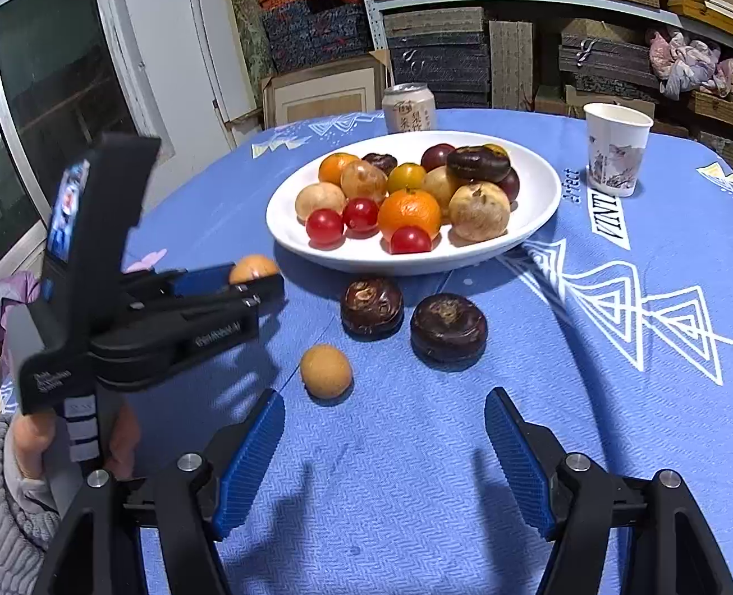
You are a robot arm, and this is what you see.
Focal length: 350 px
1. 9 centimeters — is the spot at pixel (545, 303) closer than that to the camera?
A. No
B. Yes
A
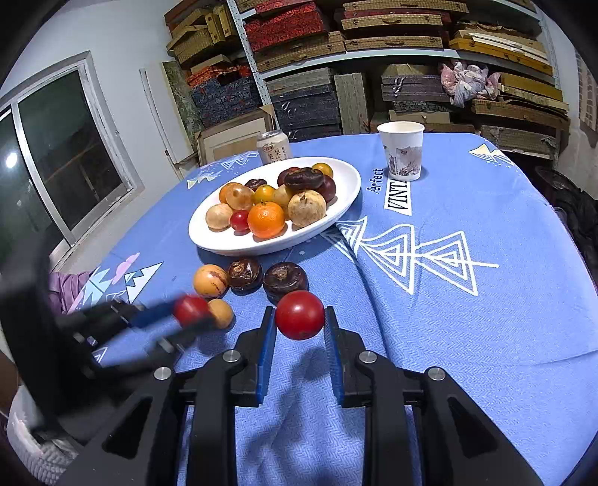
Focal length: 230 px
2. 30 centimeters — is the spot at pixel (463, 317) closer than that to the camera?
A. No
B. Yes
B
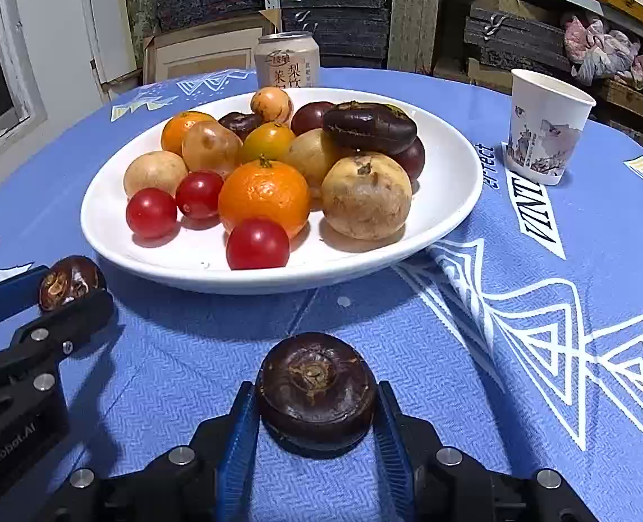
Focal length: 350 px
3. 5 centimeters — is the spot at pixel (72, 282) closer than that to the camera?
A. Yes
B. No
B
